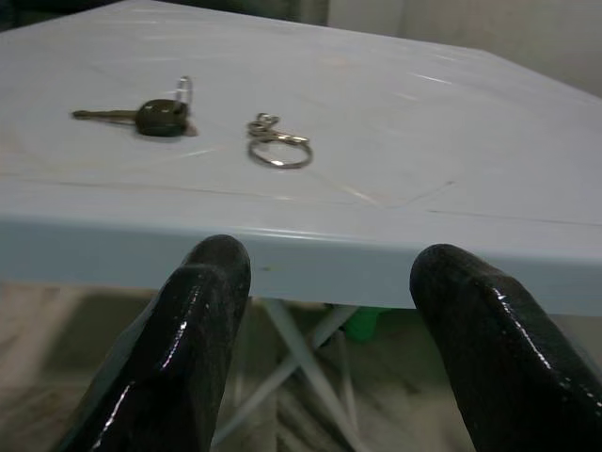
proximity winner point (293, 35) vs point (291, 348): Point (291, 348)
closest between point (348, 379) and point (127, 136): Point (127, 136)
point (237, 414) range from camera: 707 mm
depth of point (357, 87): 400 mm
point (460, 96) observed depth: 426 mm
3D dist point (348, 379) to point (357, 87): 711 mm
line length point (293, 35) to point (291, 348): 490 mm
